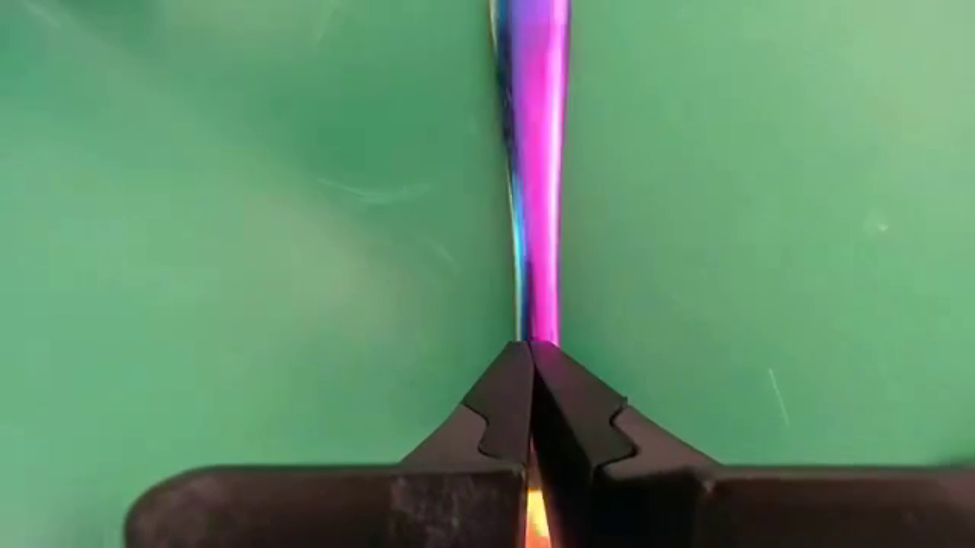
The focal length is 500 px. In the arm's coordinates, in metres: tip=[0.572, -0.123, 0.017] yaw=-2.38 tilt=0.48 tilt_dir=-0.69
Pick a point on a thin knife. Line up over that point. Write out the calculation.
Thin knife: at (537, 183)
Where the gripper would land: (537, 364)
Offset right in the picture ≈ 0.001 m
Offset up in the picture ≈ 0.040 m
Picture right, in the arm's axes = (cos(yaw), sin(yaw)) = (cos(-2.38), sin(-2.38)) = (-0.724, -0.690)
Picture up, in the arm's axes = (-sin(yaw), cos(yaw)) = (0.690, -0.724)
Move = offset right × picture right + offset up × picture up = 0.001 × (-0.724, -0.690) + 0.040 × (0.690, -0.724) = (0.027, -0.030) m
Target = tip + move = (0.572, -0.123) + (0.027, -0.030) = (0.599, -0.153) m
Distance to move = √(0.027² + (-0.030)²) = 0.040 m
Already lined up (within 0.02 m)? 0.040 ≥ 0.02, so no
